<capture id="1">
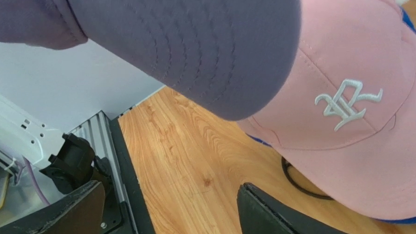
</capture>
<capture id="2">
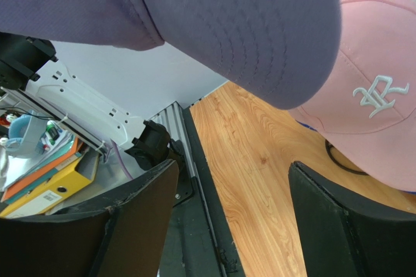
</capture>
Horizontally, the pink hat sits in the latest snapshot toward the right.
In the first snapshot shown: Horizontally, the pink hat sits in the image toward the right.
